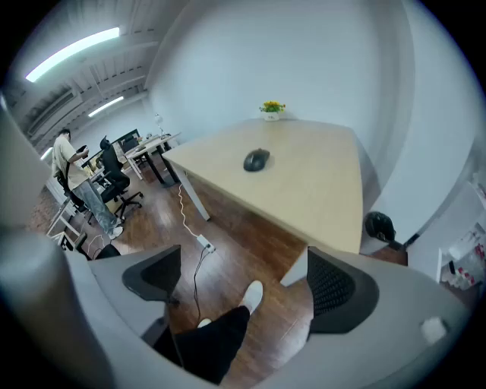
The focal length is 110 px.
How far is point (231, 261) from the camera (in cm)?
82.2
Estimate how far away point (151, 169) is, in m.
2.646
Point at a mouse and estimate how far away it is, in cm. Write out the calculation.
Location: (255, 161)
Edges: (247, 155), (264, 164)
Size in the image = √((264 - 247)² + (164 - 155)²) = 19 px
Real size ≈ 5.0 cm
Depth = focal length × real size / size in the image = 110 × 5.0 / 19 = 28.9 cm
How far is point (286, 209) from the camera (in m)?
0.192
